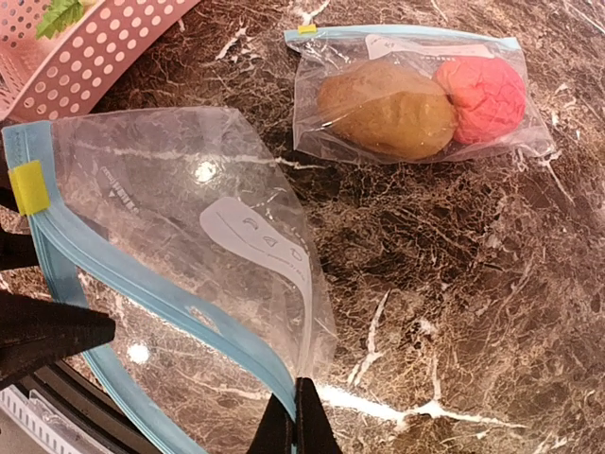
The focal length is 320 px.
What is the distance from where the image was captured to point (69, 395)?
0.222 m

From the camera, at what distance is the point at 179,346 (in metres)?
0.220

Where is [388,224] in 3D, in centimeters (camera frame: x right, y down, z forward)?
(6.5, -0.2, 21.7)

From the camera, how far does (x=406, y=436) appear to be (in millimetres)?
200

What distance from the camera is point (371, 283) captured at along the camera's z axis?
21.4 cm

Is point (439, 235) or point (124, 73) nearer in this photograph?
point (439, 235)

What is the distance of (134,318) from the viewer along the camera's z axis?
0.225m

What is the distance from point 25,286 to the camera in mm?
237

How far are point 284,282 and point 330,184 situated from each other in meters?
0.074

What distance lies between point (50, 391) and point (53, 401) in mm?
11

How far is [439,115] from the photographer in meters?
0.163

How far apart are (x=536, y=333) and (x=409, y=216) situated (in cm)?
14.7

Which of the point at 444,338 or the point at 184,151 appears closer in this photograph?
the point at 444,338

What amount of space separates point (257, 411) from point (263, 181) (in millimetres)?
168

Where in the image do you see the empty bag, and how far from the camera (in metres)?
[189,218], 0.224 metres

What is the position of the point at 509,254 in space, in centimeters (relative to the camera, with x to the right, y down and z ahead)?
(16.4, 2.1, 20.7)

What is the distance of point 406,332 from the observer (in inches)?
8.21
